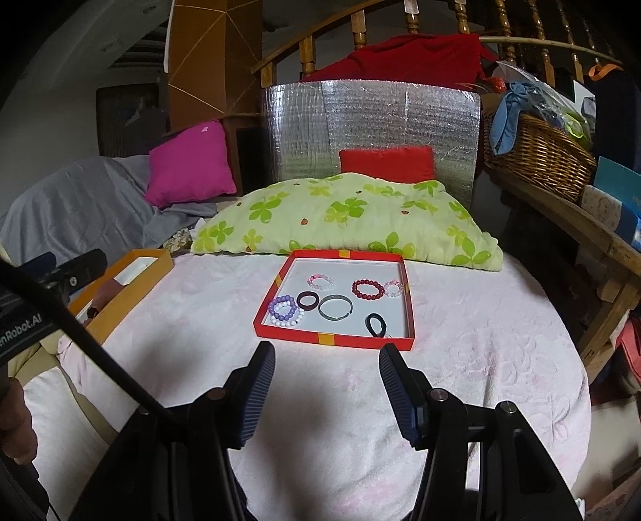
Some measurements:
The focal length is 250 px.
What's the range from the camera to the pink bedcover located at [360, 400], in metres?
0.307 m
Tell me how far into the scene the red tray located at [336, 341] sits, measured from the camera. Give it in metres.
0.384 m
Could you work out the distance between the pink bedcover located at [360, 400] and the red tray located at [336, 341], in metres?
0.107 m
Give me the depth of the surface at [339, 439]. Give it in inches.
10.4 in
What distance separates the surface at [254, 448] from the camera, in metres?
0.256 m
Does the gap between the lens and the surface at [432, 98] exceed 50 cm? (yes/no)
Yes
